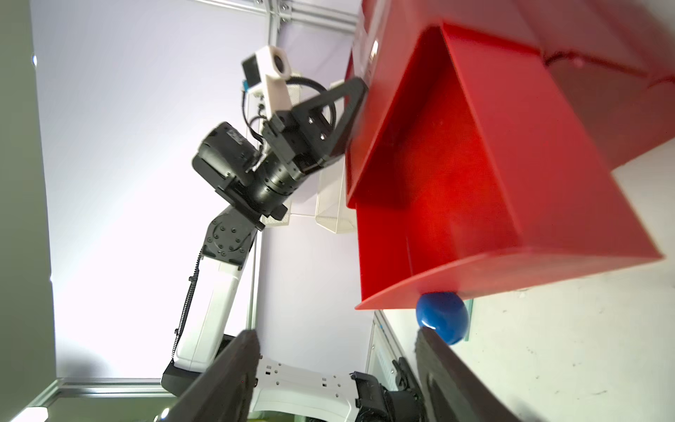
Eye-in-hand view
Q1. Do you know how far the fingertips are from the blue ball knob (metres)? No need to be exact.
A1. 0.07 metres

